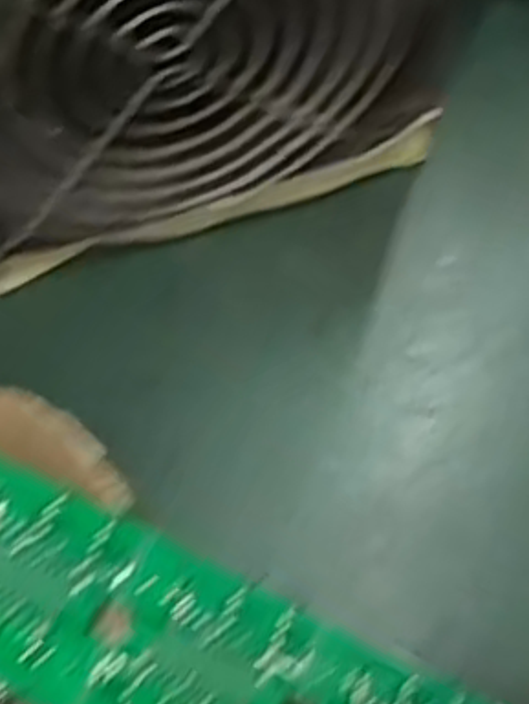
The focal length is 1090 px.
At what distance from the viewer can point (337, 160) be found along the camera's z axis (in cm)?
32.4

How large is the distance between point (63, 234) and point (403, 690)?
155mm

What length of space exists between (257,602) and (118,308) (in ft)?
0.39

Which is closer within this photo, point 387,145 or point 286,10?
point 286,10

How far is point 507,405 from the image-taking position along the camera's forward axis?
0.984 ft

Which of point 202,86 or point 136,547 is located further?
point 202,86

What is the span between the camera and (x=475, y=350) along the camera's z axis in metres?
0.31

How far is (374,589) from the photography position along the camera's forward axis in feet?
0.94

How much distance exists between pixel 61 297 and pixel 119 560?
0.381 feet

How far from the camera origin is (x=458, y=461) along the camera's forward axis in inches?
11.62

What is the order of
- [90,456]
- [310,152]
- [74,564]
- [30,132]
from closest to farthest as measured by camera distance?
[74,564]
[90,456]
[30,132]
[310,152]

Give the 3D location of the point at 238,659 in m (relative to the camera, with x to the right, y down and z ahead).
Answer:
(-0.005, 0.064, 0.227)

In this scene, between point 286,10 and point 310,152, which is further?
point 310,152

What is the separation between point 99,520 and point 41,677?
0.03 metres

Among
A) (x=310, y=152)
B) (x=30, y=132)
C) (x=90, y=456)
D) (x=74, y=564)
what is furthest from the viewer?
(x=310, y=152)

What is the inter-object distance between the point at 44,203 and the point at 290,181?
0.07 metres

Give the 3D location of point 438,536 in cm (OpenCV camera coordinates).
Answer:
(4.6, 4.9, 29.0)

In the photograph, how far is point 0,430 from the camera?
9.67 inches

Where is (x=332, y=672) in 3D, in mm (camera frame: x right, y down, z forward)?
(14, 69, 234)

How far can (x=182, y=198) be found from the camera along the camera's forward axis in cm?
31.4

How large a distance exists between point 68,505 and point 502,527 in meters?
0.12

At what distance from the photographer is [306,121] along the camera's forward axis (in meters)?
0.30

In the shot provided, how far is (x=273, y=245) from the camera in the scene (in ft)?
1.09
